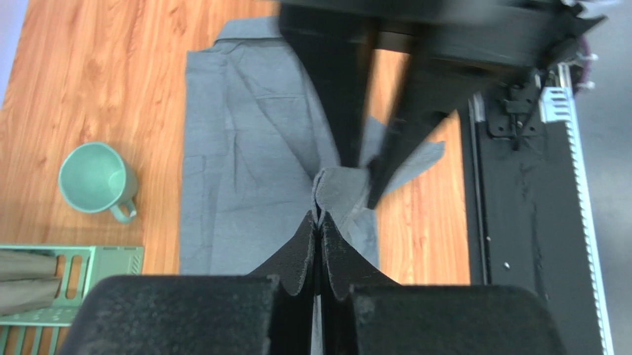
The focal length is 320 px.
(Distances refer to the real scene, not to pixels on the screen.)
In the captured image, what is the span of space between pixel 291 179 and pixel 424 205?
0.18 m

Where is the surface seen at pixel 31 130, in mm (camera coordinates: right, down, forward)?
(-450, -77, 493)

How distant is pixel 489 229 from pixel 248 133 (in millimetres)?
341

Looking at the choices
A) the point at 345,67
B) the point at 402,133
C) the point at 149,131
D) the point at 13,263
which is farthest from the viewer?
the point at 149,131

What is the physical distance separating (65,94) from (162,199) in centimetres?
24.8

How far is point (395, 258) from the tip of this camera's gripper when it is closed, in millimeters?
292

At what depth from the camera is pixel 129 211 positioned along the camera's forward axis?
433 mm

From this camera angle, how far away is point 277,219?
16.69 inches

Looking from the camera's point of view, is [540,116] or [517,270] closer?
[517,270]

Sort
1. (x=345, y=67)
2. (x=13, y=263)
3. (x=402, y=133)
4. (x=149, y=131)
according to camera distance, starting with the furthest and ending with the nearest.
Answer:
(x=149, y=131)
(x=13, y=263)
(x=402, y=133)
(x=345, y=67)

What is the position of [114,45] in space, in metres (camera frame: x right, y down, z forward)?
(-0.334, -0.220, 0.515)

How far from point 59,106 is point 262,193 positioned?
36.7 centimetres

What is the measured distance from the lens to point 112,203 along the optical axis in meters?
0.39

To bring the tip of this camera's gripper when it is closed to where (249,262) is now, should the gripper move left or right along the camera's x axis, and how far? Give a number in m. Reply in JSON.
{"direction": "left", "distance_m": 0.092}

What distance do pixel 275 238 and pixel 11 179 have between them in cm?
41.9

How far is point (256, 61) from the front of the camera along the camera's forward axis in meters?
0.47

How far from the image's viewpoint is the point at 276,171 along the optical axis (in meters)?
0.43

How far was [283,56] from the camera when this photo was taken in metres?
0.48

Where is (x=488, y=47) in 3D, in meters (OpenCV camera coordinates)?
(0.042, -0.033, 0.079)

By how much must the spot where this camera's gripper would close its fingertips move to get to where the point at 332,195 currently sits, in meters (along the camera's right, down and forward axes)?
(0.006, -0.012, 0.002)

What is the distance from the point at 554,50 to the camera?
1.092 feet

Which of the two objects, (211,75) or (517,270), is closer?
(517,270)

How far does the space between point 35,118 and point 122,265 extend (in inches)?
11.87

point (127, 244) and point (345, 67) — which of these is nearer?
point (345, 67)

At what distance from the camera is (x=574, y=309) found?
37.8 cm

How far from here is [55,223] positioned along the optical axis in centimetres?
45.8

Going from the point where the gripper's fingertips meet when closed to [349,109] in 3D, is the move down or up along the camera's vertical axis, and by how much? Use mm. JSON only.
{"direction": "up", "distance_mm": 45}
